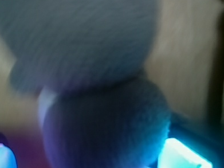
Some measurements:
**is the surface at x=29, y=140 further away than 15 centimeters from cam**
No.

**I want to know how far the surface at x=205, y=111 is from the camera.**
8 centimeters.

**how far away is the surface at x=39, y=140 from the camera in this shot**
8 centimeters.

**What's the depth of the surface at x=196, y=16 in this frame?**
8 centimeters.

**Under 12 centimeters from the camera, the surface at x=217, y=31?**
Yes.

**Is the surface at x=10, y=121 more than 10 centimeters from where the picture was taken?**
No.

